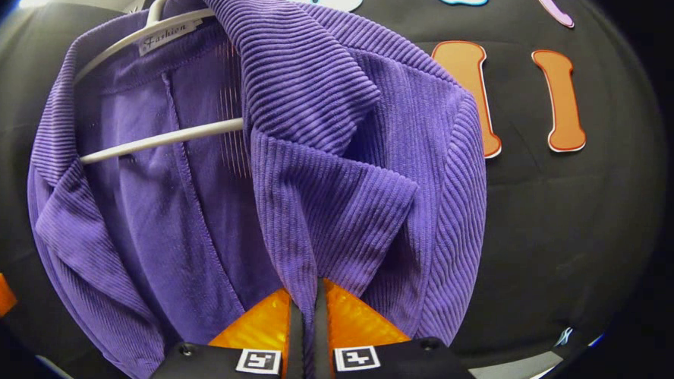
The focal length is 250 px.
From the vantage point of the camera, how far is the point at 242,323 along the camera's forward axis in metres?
0.08

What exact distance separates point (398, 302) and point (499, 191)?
524 mm

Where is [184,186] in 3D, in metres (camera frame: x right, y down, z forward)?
(-0.104, -0.001, 0.142)

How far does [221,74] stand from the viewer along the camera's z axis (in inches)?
4.78

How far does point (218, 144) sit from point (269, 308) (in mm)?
110

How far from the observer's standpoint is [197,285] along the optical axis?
0.16 meters

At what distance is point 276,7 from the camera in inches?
3.57

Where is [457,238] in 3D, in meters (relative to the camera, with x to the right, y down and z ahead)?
(0.060, 0.028, 0.108)

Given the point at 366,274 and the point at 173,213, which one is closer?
the point at 366,274

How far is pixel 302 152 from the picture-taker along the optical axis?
0.317ft

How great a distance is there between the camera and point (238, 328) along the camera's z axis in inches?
3.12

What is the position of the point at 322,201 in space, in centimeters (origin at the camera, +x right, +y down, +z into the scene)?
(-0.6, 0.6, 10.7)

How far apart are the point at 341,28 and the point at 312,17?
19 mm

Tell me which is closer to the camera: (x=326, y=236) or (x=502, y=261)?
(x=326, y=236)

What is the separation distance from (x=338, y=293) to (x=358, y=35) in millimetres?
158

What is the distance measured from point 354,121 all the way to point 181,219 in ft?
0.45

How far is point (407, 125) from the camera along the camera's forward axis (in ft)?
0.38

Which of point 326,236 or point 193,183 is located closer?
point 326,236

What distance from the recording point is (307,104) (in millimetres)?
97

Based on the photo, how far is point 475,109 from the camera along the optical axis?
109 mm

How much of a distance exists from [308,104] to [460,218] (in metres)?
0.09

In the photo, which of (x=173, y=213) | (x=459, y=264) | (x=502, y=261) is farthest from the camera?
(x=502, y=261)

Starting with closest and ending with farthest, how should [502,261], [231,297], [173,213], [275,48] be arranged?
1. [275,48]
2. [173,213]
3. [231,297]
4. [502,261]
